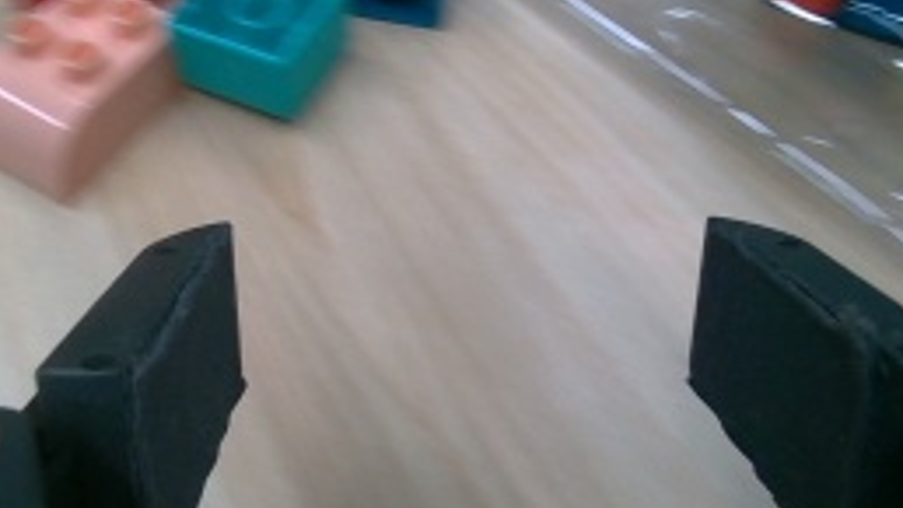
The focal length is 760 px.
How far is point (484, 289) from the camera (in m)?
0.160
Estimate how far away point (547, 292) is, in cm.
15.9
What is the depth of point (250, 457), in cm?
14.0
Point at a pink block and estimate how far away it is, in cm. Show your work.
Pixel: (75, 78)
Endpoints: (11, 29), (124, 138)
Size in pixels = √((124 - 11)² + (138 - 29)²) = 157 px
Actual size ≈ 3.4 cm
Depth = focal length × actual size / size in pixels = 760 × 3.4 / 157 = 16.5 cm
